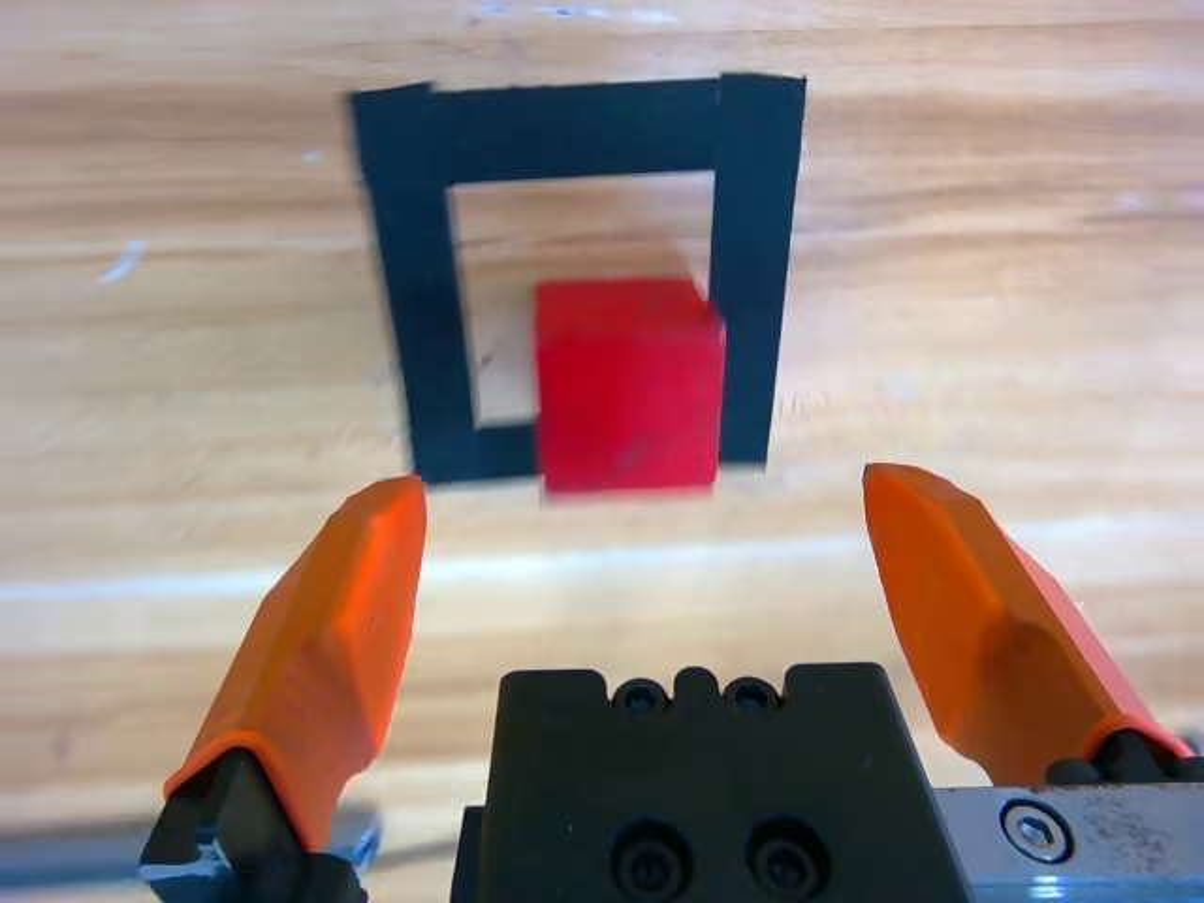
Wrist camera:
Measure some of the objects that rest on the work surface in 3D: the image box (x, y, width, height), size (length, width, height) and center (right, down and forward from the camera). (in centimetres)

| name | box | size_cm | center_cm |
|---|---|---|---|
| red cube | [536, 278, 188, 215] | [4.0, 3.9, 4.0] | [0.5, -1.8, 17.8] |

